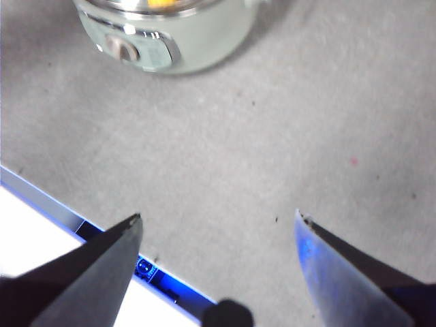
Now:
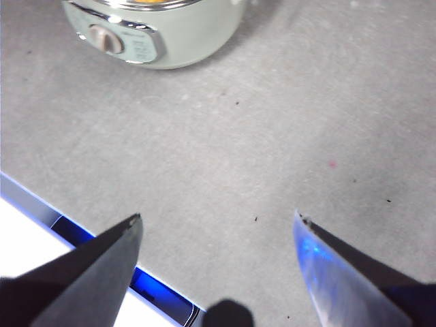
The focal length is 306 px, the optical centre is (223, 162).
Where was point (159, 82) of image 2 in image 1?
[175, 87]
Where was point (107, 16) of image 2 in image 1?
[122, 25]
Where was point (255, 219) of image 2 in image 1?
[276, 219]
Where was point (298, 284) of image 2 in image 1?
hidden
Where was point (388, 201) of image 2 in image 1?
[414, 196]
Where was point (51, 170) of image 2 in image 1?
[75, 178]
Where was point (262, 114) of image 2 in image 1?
[279, 113]
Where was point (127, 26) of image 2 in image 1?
[141, 34]
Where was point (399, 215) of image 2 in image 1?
[426, 211]
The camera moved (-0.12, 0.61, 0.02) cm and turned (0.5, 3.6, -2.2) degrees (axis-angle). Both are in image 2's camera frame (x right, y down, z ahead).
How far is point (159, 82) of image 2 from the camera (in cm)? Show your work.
In image 1: (175, 87)
Lens distortion: small
With the camera's turn undone = (175, 87) rotated by (-0.5, -3.6, 2.2) degrees = (158, 87)
Disparity in y = 87 - 82 = 5 px, too small to triangulate
Depth: about 44.0 cm
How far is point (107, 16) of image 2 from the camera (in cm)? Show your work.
In image 1: (122, 25)
Lens distortion: small
With the camera's turn undone = (122, 25) rotated by (-0.5, -3.6, 2.2) degrees = (106, 21)
Disparity in y = 21 - 16 = 5 px, too small to triangulate
Depth: about 32.4 cm
